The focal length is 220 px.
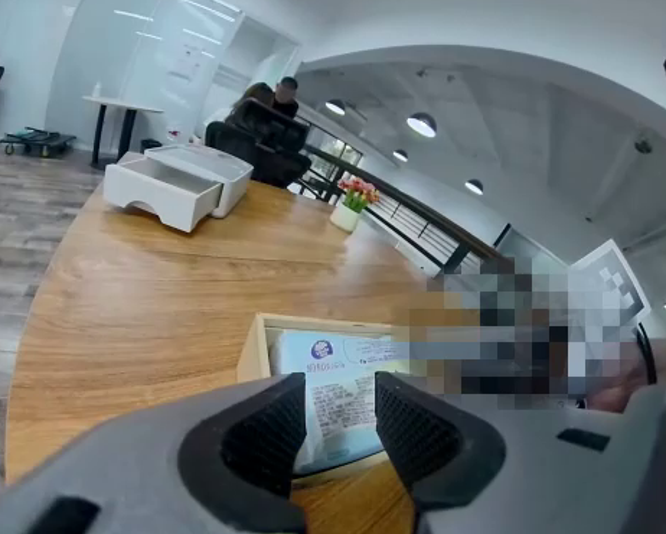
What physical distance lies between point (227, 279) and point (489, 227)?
22.144 ft

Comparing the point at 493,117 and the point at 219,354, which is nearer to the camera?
the point at 219,354

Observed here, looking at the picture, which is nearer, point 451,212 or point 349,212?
point 349,212

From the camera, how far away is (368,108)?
4.810 m

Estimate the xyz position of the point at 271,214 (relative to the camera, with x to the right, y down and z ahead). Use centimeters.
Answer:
(-16.8, -14.5, 57.7)

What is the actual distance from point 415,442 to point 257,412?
5.9 cm

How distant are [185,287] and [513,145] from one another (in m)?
5.447

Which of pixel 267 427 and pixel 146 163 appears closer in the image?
pixel 267 427

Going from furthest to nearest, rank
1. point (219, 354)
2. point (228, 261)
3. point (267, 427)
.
point (228, 261)
point (219, 354)
point (267, 427)

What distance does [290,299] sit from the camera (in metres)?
0.320

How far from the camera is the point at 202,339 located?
19.9cm

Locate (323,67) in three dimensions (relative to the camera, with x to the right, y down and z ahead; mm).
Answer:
(-152, -2876, 2480)

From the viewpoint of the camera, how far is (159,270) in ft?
0.779

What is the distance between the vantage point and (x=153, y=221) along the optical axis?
0.303 meters

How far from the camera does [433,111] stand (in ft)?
12.647

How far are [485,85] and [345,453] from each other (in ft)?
14.714

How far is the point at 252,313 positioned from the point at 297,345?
5.19 inches

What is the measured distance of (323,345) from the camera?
16.5cm

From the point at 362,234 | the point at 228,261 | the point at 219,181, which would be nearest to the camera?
the point at 228,261

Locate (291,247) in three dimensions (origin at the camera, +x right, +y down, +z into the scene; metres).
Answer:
(-0.090, -0.042, 0.468)

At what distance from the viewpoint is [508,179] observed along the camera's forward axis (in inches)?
164.95

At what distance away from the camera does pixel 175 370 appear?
0.521 ft

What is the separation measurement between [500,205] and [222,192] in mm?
6454
